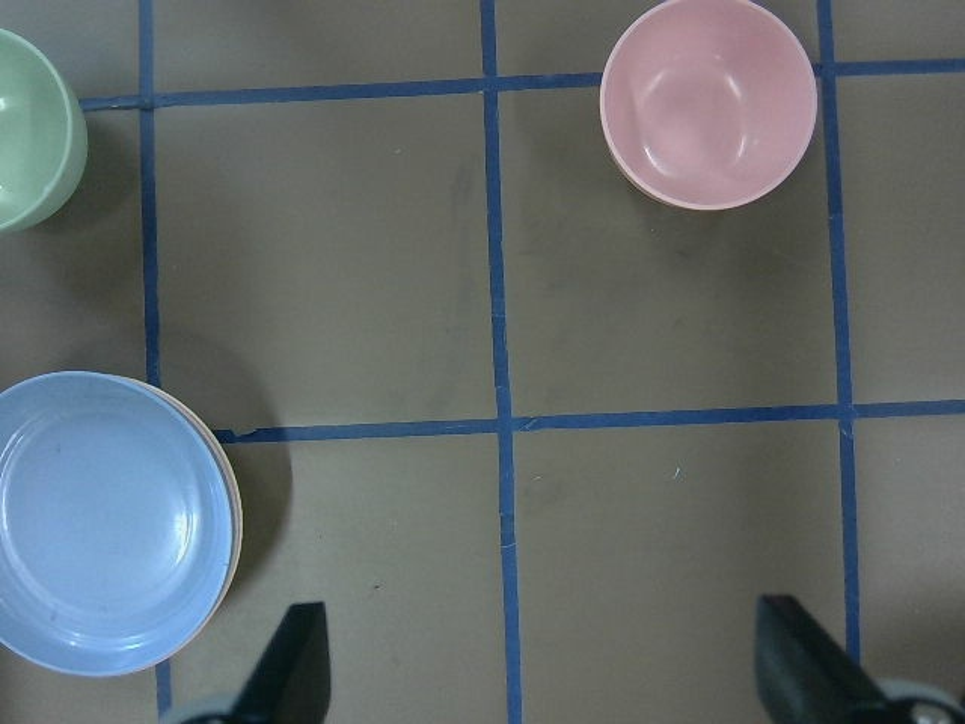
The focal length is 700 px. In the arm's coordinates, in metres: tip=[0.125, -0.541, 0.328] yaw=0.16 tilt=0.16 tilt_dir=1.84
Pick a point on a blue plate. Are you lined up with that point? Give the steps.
Blue plate: pixel (122, 524)
Where the gripper would land: (514, 475)
Offset right in the picture ≈ -0.274 m
Offset up in the picture ≈ -0.029 m
Picture right, in the arm's axes = (cos(yaw), sin(yaw)) = (cos(0.16), sin(0.16)) = (0.987, 0.159)
Picture up, in the arm's axes = (-sin(yaw), cos(yaw)) = (-0.159, 0.987)
Move = offset right × picture right + offset up × picture up = -0.274 × (0.987, 0.159) + (-0.029) × (-0.159, 0.987) = (-0.266, -0.072) m
New position = tip + move = (0.125, -0.541) + (-0.266, -0.072) = (-0.141, -0.613) m
Distance to move = √((-0.266)² + (-0.072)²) = 0.276 m
Lined up (within 0.02 m)? 0.276 ≥ 0.02, so no
